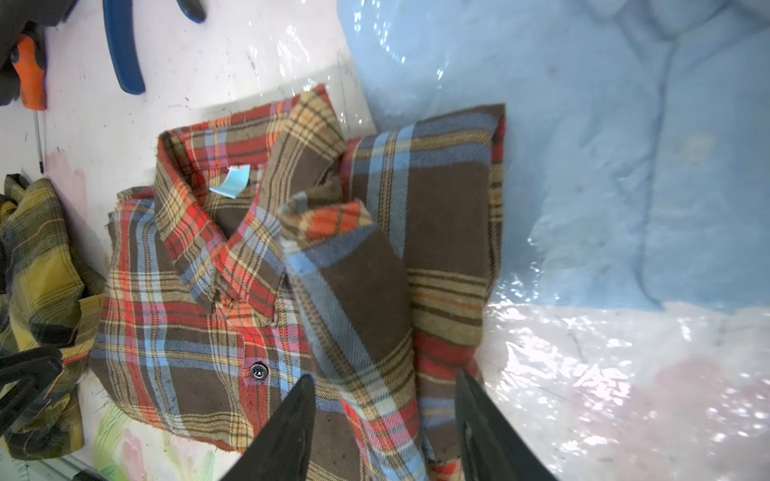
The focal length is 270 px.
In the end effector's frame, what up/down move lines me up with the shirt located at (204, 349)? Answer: 3.0 inches down
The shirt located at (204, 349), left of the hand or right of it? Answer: Left
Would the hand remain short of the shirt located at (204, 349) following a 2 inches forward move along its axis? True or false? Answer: True
